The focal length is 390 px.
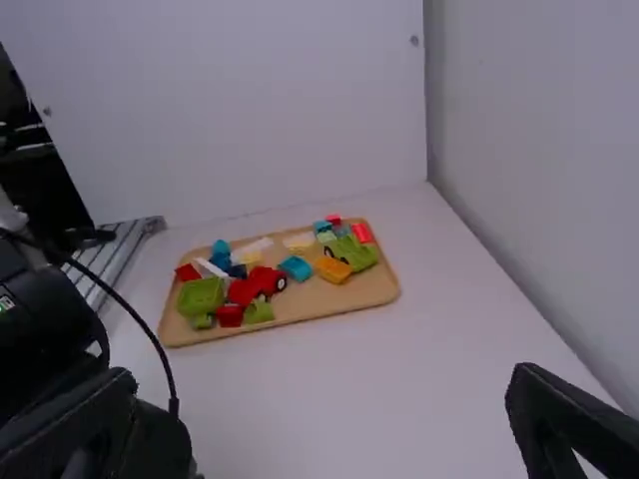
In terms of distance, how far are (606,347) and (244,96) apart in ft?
2.391

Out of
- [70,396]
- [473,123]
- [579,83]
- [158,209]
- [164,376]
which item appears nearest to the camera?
[70,396]

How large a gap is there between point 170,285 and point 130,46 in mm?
455

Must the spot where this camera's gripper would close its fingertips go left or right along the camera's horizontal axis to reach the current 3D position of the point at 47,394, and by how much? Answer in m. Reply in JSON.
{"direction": "left", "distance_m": 0.145}

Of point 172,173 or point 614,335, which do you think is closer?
point 614,335

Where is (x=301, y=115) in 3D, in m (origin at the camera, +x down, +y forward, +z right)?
(-0.271, 0.823, -0.042)

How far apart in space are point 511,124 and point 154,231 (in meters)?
0.766

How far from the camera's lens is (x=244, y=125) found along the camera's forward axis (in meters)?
0.822

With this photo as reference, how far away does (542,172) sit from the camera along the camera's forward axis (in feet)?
1.675

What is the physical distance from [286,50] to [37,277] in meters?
0.670

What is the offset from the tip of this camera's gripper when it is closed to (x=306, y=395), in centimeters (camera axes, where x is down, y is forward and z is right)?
(14.9, 37.9, -1.9)

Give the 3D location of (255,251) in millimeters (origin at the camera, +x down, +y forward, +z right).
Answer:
(15, 758, -127)

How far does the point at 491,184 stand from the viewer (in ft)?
2.159

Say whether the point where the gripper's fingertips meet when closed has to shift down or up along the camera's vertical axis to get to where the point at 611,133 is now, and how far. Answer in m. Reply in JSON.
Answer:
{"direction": "up", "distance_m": 0.145}

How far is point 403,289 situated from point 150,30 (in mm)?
654

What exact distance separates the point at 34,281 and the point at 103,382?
0.182m

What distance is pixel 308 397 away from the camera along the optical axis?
471mm

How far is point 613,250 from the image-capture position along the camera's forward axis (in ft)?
1.349

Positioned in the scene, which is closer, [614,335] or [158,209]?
[614,335]

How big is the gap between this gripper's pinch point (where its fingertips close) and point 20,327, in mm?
201

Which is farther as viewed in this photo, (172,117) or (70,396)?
(172,117)

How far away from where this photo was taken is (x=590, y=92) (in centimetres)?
40.4

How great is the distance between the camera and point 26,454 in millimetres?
62

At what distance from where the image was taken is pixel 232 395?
1.610 ft

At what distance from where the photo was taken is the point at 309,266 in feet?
2.192

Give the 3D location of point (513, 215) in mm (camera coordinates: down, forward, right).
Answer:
(-45, 605, 299)

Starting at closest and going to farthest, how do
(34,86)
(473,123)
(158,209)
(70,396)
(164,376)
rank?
(70,396) < (164,376) < (473,123) < (34,86) < (158,209)
